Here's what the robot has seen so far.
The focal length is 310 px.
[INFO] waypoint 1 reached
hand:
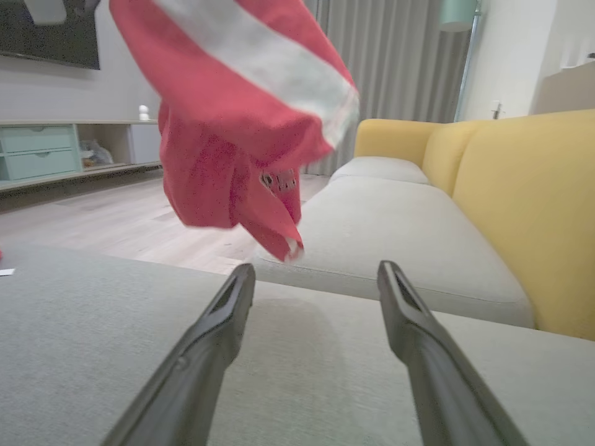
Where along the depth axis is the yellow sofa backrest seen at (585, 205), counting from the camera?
48cm

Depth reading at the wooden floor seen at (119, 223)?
173cm

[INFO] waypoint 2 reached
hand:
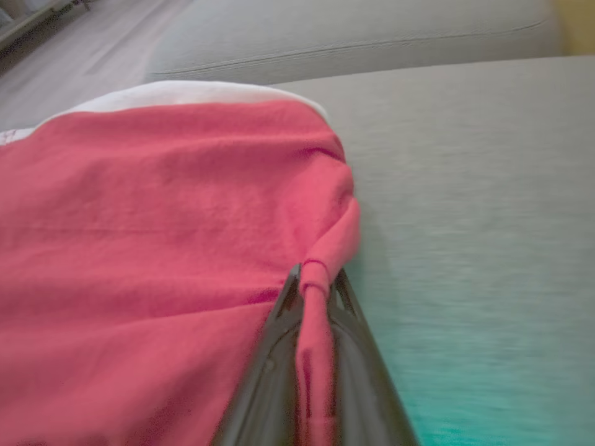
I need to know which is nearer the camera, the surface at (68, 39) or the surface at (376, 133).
the surface at (376, 133)

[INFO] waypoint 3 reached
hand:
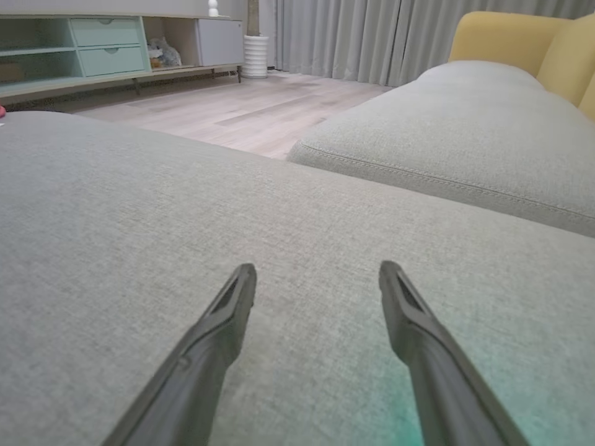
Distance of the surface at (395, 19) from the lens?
303cm

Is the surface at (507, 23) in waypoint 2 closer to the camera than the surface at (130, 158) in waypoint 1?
yes

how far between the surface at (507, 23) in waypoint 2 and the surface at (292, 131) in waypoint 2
34cm

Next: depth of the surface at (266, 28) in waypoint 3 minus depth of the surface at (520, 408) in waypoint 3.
343cm

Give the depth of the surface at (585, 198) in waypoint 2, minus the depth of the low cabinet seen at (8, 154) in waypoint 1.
-163cm

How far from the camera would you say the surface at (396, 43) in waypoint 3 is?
310cm

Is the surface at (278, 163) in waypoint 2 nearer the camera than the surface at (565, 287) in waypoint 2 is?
no

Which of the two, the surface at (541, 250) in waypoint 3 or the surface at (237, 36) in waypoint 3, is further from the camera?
the surface at (237, 36) in waypoint 3

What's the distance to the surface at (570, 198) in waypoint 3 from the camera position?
34cm

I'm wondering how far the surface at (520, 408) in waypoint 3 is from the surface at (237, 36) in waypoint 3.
316cm

